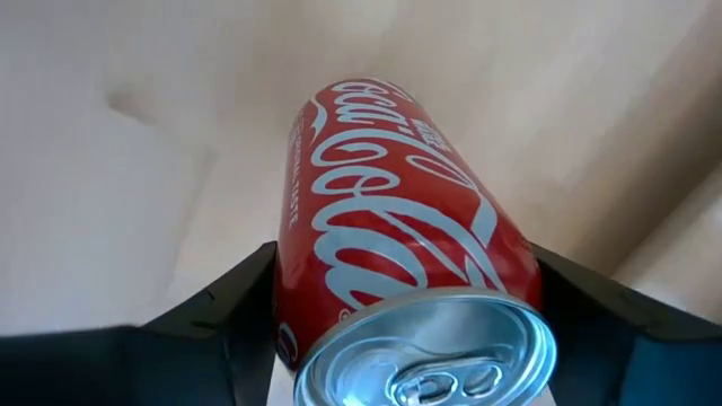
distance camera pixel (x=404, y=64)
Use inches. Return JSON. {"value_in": 6.6}
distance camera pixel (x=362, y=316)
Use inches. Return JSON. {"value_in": 2.5}
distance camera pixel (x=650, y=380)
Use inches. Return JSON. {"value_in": 2.3}
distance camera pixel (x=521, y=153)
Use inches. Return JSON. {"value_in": 7.9}
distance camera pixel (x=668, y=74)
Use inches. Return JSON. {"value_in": 7.6}
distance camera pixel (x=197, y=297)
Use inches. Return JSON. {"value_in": 2.8}
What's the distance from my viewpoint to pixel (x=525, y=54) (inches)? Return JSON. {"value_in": 6.9}
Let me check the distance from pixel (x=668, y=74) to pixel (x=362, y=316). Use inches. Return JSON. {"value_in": 8.9}
